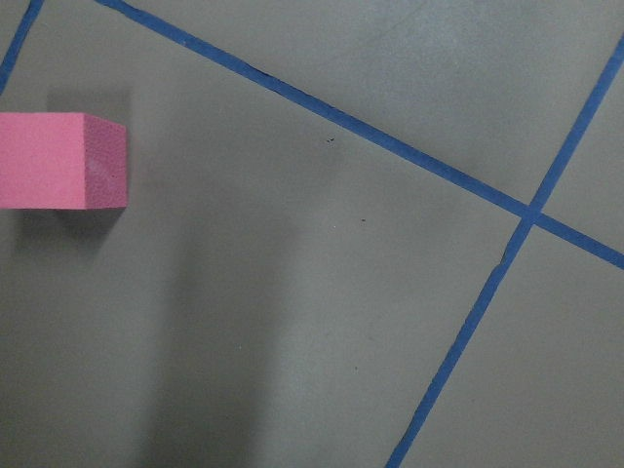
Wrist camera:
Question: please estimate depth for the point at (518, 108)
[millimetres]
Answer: 328mm, roughly.

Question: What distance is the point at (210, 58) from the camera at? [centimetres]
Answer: Estimated at 33.1cm.

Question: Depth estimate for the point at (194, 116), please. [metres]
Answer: It's roughly 0.334m from the lens.

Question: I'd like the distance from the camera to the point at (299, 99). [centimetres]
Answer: I'd say 33.1cm.

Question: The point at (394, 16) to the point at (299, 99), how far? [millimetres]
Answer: Looks like 90mm.

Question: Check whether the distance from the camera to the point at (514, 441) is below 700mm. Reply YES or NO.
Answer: YES

